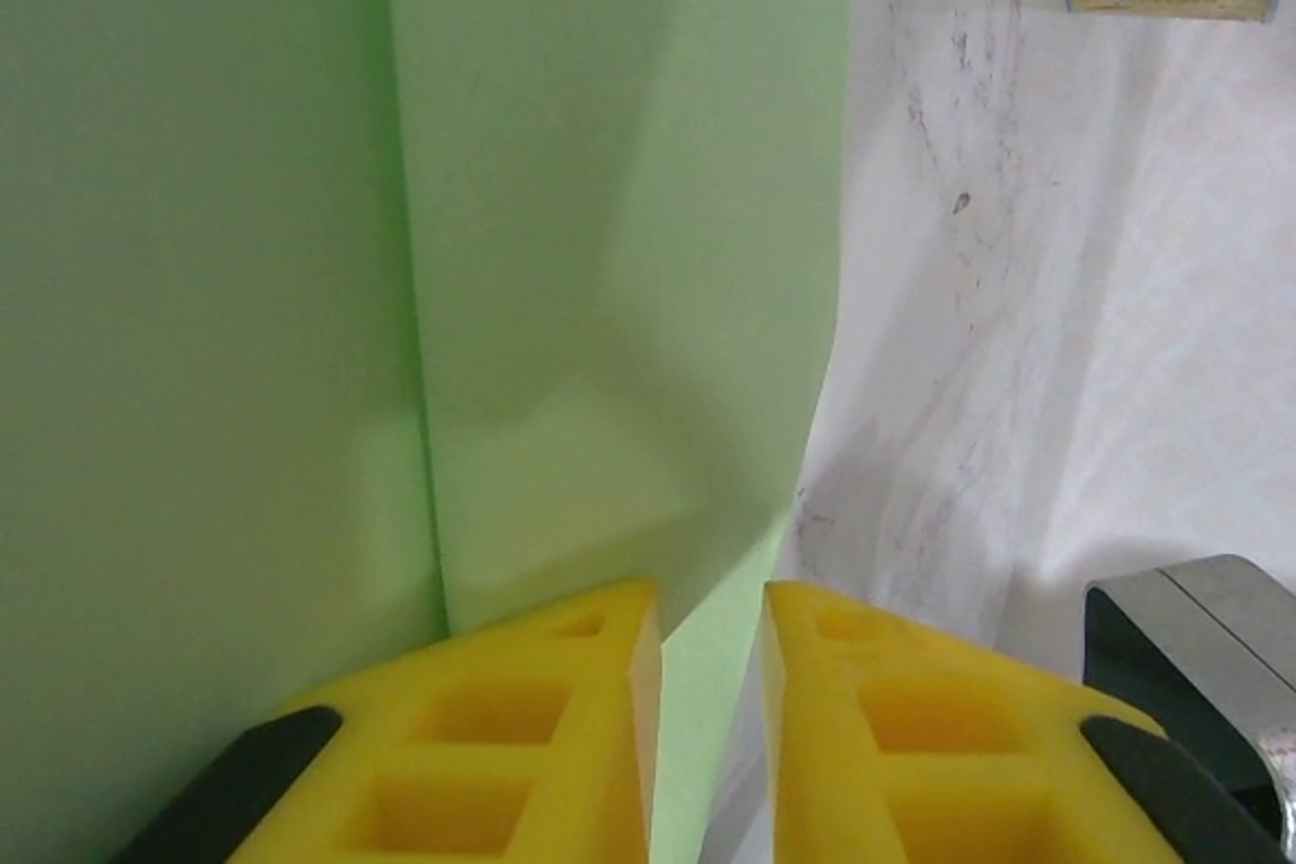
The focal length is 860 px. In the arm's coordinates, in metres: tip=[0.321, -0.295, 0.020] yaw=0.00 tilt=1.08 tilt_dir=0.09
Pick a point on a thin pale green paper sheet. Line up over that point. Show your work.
Thin pale green paper sheet: pixel (619, 3)
Where the gripper would land: (657, 604)
Error right in the picture ~ 0.005 m (as if seen from straight overhead; perspective puts the point's pixel left of the landing spot)
Error up in the picture ~ 0.063 m
Picture right, in the arm's axes = (cos(yaw), sin(yaw)) = (cos(0.00), sin(0.00)) = (1.000, 0.000)
Picture up, in the arm's axes = (-sin(yaw), cos(yaw)) = (0.000, 1.000)
Move = error right * picture right + error up * picture up = 0.005 * (1.000, 0.000) + 0.063 * (0.000, 1.000) = (0.005, 0.063) m
New position = tip + move = (0.321, -0.295) + (0.005, 0.063) = (0.326, -0.232) m
Distance to move = sqrt(0.005**2 + 0.063**2) = 0.063 m
Lined up to begin with (within 0.02 m)? 0.063 >= 0.02, so no
